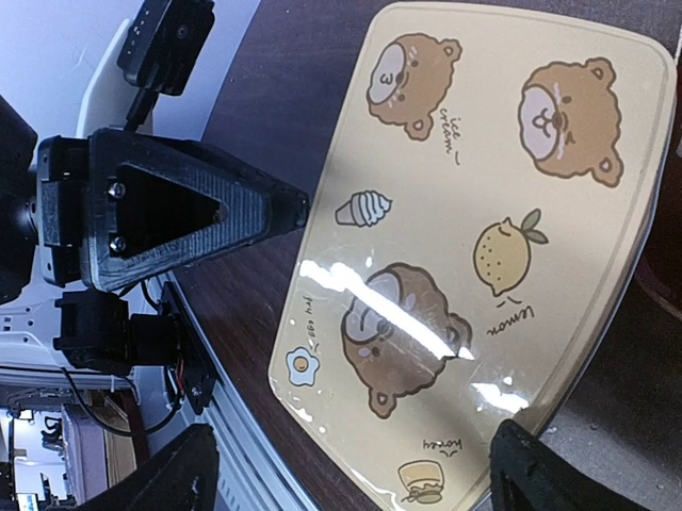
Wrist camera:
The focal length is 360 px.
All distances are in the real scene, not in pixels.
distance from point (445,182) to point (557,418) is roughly 0.111 m
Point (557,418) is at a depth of 0.126 m.
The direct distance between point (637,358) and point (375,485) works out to 0.118 m.
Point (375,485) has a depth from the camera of 0.126 m.
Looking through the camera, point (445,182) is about 0.116 m away.
